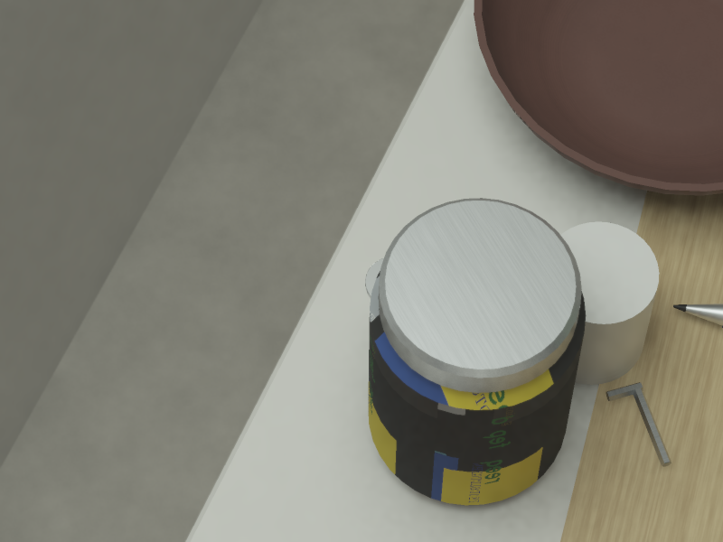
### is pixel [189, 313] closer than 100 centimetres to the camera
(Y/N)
N

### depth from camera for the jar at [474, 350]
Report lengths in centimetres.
77.8

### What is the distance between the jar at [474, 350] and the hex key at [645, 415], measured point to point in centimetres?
12.2

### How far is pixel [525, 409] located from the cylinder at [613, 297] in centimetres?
7.0

